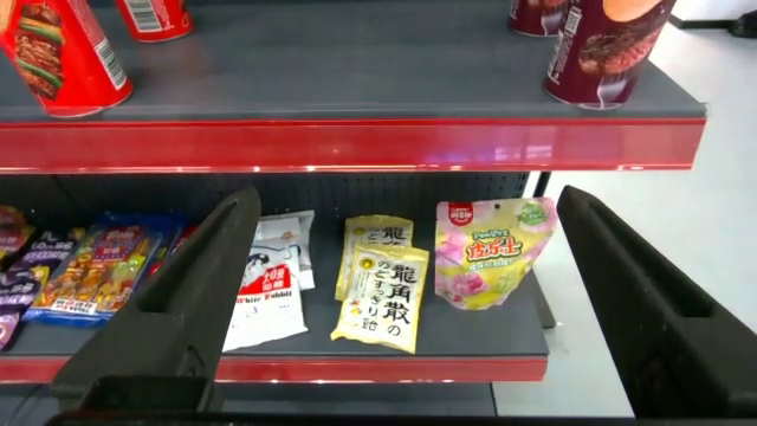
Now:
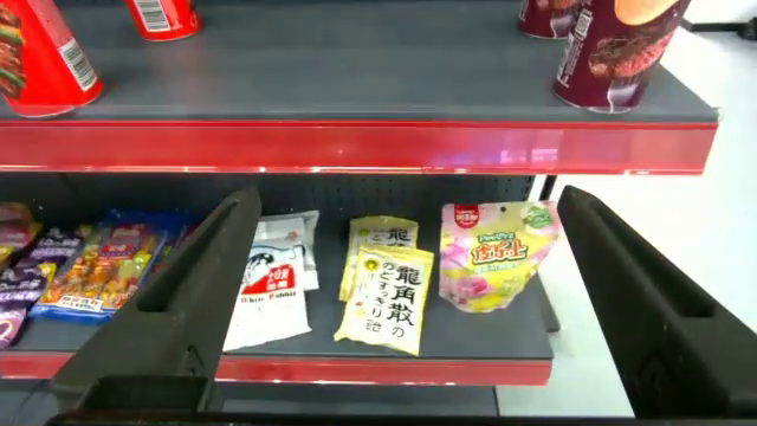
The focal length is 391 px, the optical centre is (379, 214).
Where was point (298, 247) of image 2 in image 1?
[294, 247]
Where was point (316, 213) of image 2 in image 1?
[311, 213]
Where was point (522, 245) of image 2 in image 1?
[516, 242]
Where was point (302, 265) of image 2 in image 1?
[297, 265]
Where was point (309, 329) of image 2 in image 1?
[305, 329]
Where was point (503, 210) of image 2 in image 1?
[497, 207]
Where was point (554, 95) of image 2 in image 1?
[545, 92]
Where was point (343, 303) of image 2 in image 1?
[339, 302]
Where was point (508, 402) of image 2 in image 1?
[504, 399]
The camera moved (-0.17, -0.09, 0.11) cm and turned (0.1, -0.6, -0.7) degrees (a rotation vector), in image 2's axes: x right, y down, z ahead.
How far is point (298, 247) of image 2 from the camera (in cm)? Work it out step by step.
Same point in image 1: (294, 247)
Lens distortion: small
With the camera's turn undone = (294, 247) rotated by (-0.1, 0.6, 0.7) degrees = (298, 247)
Shift in x = 298 - 298 = 0 px, too small to triangulate
Depth: about 69.1 cm
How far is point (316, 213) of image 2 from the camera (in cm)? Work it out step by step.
Same point in image 1: (311, 213)
Lens distortion: small
With the camera's turn undone = (311, 213) rotated by (-0.1, 0.6, 0.7) degrees = (315, 213)
Shift in x = 315 - 316 = -1 px, too small to triangulate
Depth: about 77.5 cm
